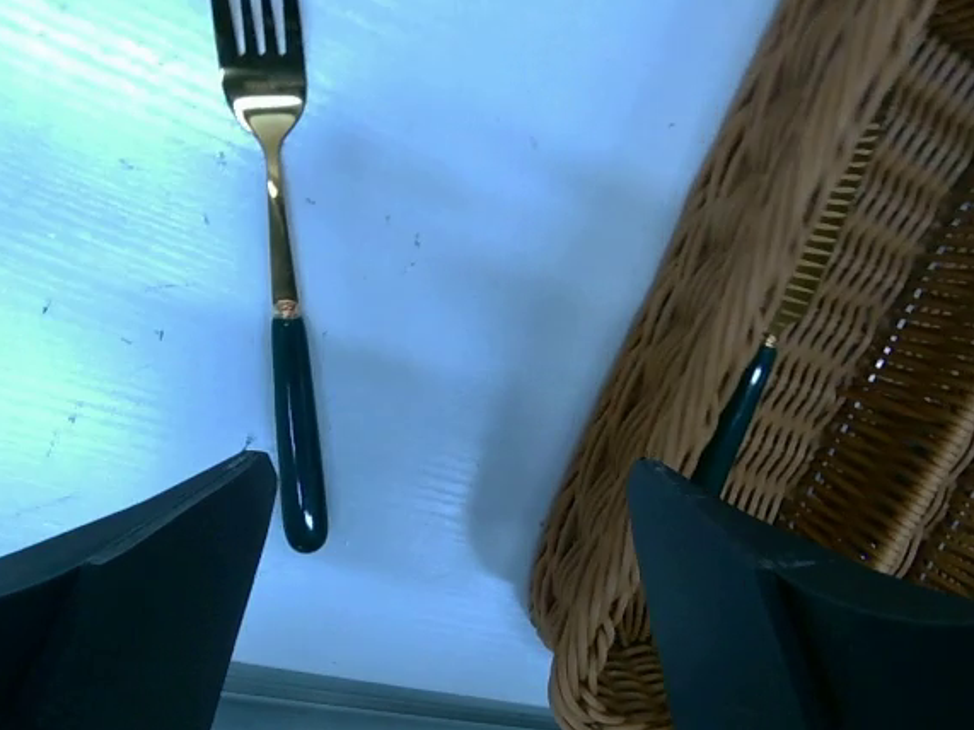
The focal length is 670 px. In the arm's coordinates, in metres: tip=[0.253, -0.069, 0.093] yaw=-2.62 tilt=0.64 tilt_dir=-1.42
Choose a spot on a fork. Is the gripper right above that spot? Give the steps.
Fork: pixel (261, 74)
Spot straight below the gripper: (391, 374)
Error right in the picture ≈ -0.035 m
Error up in the picture ≈ 0.092 m
Picture right, in the arm's axes = (cos(yaw), sin(yaw)) = (cos(-2.62), sin(-2.62)) = (-0.867, -0.498)
Picture up, in the arm's axes = (-sin(yaw), cos(yaw)) = (0.498, -0.867)
Move = error right × picture right + error up × picture up = -0.035 × (-0.867, -0.498) + 0.092 × (0.498, -0.867) = (0.076, -0.062) m
New position = tip + move = (0.253, -0.069) + (0.076, -0.062) = (0.329, -0.131) m
Length of the move = √(0.076² + (-0.062)²) = 0.098 m
Lined up (within 0.02 m)? 0.098 ≥ 0.02, so no
